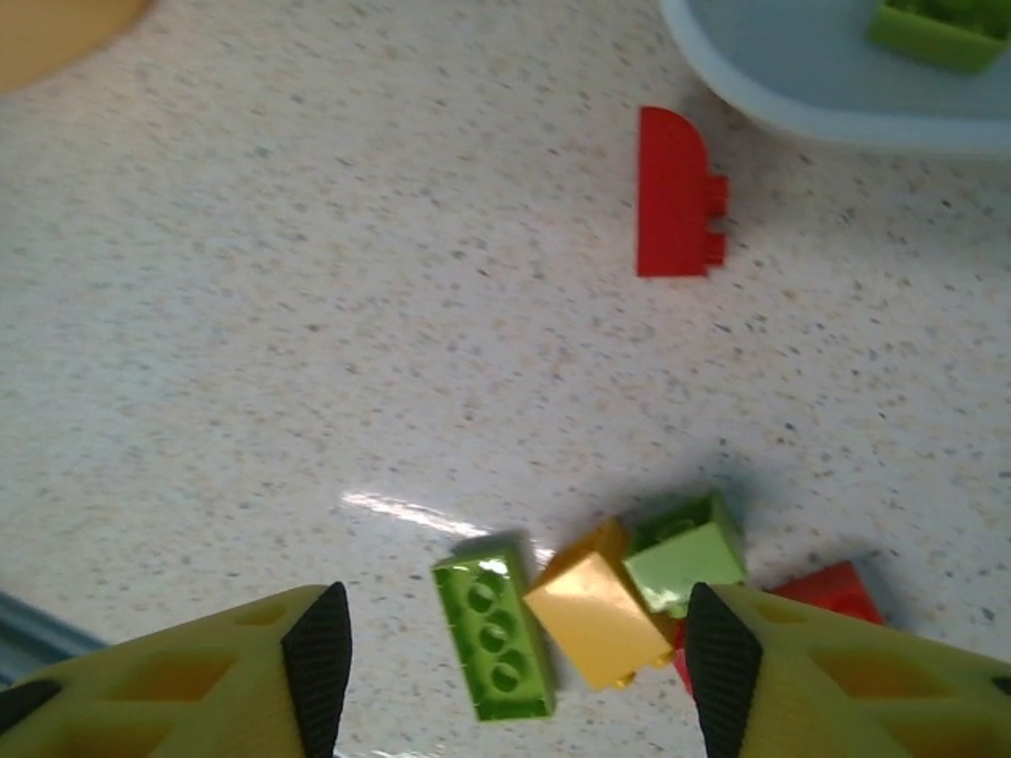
What would you say the width of the lone red brick seen at (680, 195) is?
(A) 0.188 meters
(B) 0.050 meters
(C) 0.097 meters
(D) 0.026 meters
D
From the camera, how far is the yellow brick seen at (597, 616)?
(A) 0.195 meters
(B) 0.278 meters
A
Length of the lone red brick seen at (680, 195)?
(A) 0.043 meters
(B) 0.061 meters
A
distance the green oblong brick seen at (495, 637) and the white tub seen at (790, 119)
(A) 0.875 meters
(B) 0.196 meters
(C) 0.093 meters
(D) 0.414 meters
B
Of the green oblong brick seen at (495, 637) and the half-hidden red brick seen at (822, 592), which is a longer way from the camera?
(A) the half-hidden red brick
(B) the green oblong brick
B
